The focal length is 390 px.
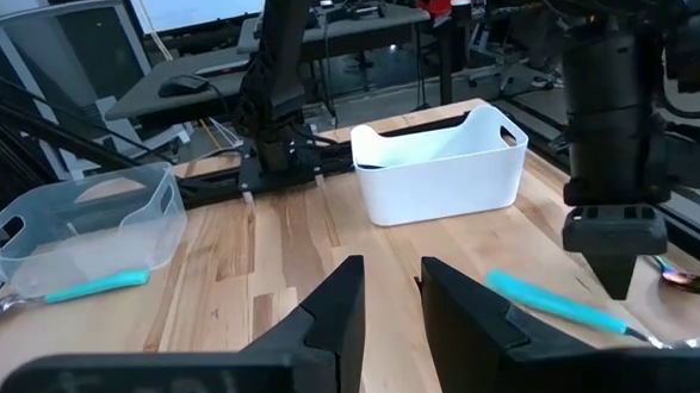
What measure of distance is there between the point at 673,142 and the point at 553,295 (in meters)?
0.14

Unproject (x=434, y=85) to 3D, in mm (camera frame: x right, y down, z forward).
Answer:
(741, -973, 3370)

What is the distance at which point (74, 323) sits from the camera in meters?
0.40

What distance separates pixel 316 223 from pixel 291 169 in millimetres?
126

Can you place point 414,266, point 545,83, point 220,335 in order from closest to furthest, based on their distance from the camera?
point 220,335, point 414,266, point 545,83

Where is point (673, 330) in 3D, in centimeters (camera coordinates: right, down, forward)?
(24.7, 10.3, 28.4)

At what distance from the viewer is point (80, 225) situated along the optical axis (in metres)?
0.55

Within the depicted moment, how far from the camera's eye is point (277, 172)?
0.58 metres

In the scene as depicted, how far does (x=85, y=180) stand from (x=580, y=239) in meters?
0.59

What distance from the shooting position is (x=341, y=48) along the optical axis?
0.91 metres

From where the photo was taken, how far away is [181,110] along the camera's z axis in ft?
2.90

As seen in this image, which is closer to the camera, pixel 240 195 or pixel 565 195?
pixel 565 195

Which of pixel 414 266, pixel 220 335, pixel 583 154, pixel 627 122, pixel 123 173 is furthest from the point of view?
pixel 123 173

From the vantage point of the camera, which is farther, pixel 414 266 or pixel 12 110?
pixel 12 110

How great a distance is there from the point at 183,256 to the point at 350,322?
456mm

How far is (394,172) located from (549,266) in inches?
7.03

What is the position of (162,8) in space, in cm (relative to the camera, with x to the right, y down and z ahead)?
(-119.3, -119.7, 249.6)

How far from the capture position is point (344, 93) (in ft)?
11.57

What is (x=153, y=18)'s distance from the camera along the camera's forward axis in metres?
2.49

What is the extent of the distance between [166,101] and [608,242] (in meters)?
0.90

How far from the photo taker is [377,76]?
3504 millimetres

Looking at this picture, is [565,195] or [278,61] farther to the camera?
[278,61]

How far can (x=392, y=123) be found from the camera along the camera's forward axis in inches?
28.27
